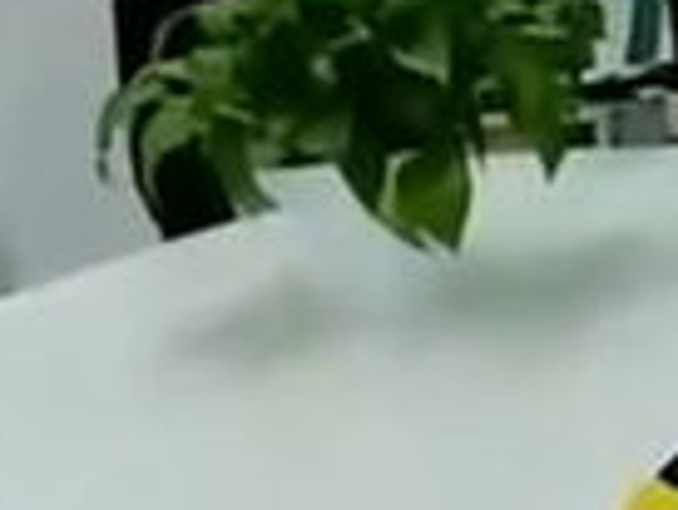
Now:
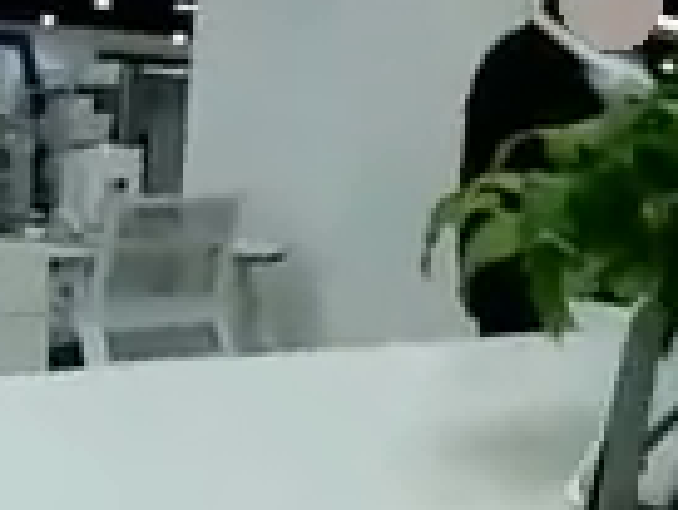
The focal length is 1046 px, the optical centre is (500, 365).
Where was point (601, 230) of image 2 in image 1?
[275, 93]
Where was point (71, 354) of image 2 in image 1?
out of view
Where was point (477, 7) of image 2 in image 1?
out of view
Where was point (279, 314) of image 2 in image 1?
out of view
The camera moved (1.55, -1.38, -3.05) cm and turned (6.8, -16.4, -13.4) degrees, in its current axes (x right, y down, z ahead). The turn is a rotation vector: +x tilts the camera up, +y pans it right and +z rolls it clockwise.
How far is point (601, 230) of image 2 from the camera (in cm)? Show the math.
Same point in image 1: (275, 93)
Lens distortion: too large to triangulate
Depth ~ 80.7 cm
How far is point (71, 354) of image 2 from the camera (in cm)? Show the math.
Same point in image 1: out of view, so can't triangulate
Depth ~ 285.2 cm
